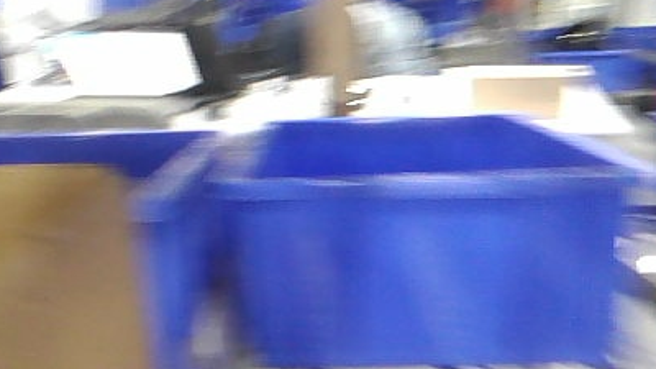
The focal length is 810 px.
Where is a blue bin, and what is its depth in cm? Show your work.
Location: (441, 241)
Edge pixels: (235, 243), (614, 240)
Apparent size = sqrt((614 - 235)^2 + (243 - 240)^2) = 379 px
Real size ≈ 30.8 cm
Distance = focal length * real size / apparent size = 810 * 30.8 / 379 = 65.8 cm
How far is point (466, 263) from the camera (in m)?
0.66
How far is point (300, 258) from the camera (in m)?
0.68
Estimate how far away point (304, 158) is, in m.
1.00
